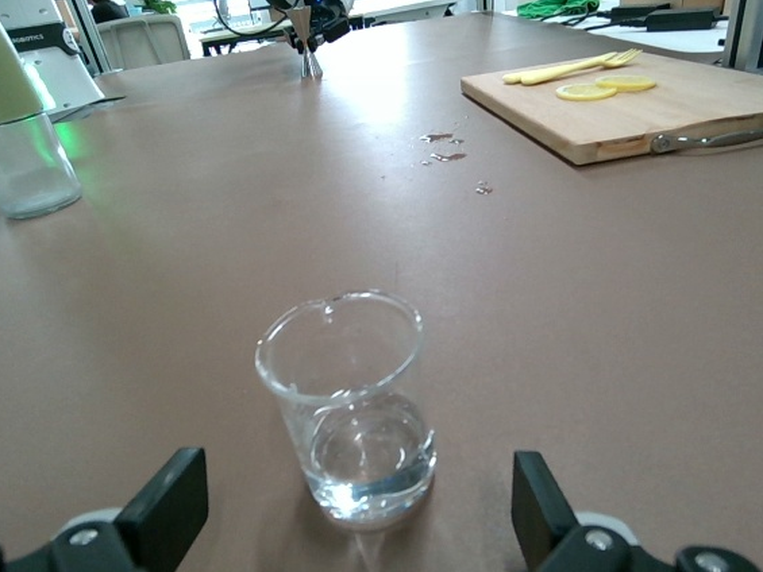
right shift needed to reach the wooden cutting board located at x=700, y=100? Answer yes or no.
Yes.
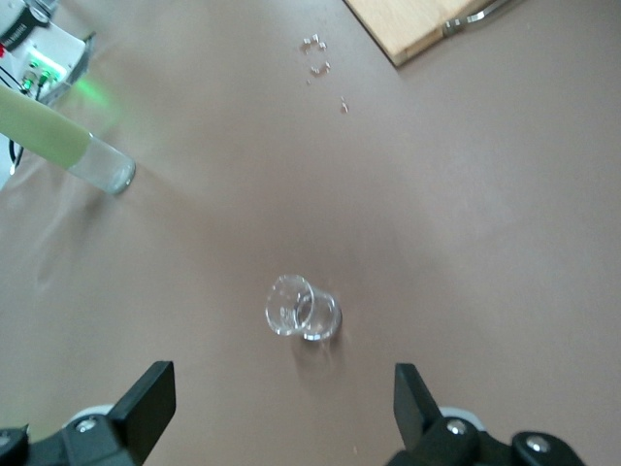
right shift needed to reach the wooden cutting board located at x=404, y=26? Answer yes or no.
Yes.
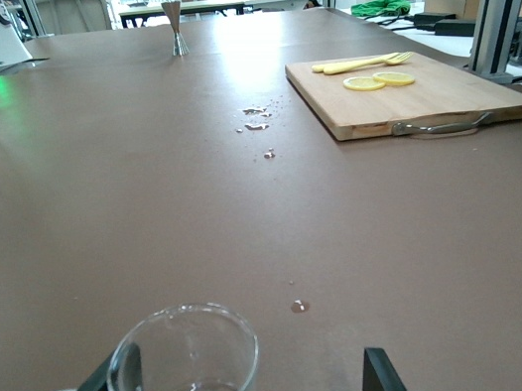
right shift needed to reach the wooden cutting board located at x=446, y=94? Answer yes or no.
Yes.
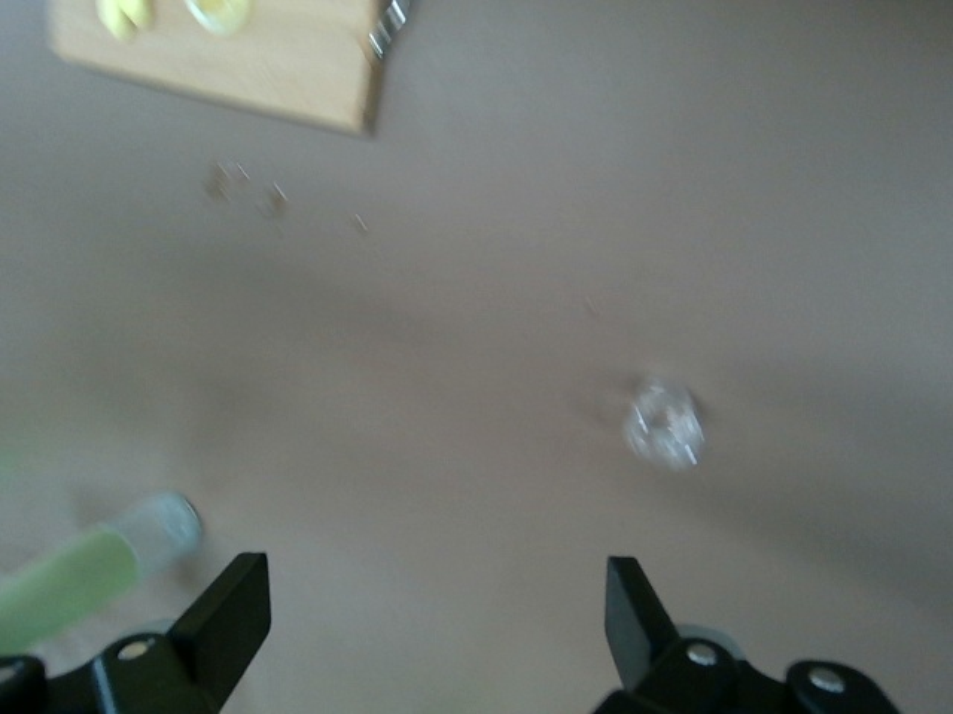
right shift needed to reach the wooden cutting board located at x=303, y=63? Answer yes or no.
No.
